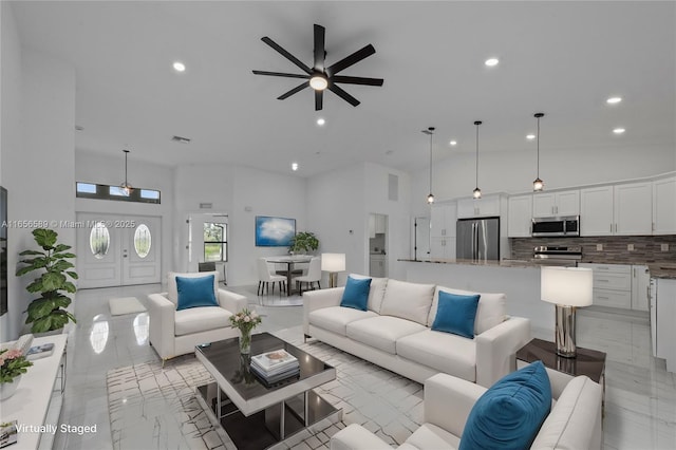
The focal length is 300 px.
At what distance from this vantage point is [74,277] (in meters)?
3.38

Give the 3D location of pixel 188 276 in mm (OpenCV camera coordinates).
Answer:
(-1867, 640, 3768)

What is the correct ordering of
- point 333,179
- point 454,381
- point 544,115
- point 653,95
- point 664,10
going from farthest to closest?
point 333,179, point 544,115, point 653,95, point 664,10, point 454,381

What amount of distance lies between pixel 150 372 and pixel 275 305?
2914mm

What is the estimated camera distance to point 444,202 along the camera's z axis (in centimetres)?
757

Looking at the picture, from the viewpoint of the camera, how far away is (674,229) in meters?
4.79

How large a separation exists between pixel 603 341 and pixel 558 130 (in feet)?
11.4

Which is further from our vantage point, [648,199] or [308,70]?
[648,199]

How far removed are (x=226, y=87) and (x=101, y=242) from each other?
241 inches

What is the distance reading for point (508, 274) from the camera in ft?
14.4

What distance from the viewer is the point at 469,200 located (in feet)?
23.2

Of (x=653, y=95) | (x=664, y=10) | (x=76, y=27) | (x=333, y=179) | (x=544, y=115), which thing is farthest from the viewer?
(x=333, y=179)

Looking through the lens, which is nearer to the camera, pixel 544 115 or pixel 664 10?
pixel 664 10

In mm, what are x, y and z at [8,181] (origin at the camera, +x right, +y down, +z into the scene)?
(-3093, -412, 2836)

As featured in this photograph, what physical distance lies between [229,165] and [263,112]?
3.50 m

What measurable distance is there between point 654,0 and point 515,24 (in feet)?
3.18

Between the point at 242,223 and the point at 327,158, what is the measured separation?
2888 mm

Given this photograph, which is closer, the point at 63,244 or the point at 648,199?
the point at 63,244

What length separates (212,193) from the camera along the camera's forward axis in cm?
803

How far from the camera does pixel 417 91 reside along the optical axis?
420 cm

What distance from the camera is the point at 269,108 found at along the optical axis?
15.9ft

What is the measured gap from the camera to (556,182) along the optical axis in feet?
20.6

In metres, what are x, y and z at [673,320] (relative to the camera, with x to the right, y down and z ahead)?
(3.24, 0.92, 2.91)
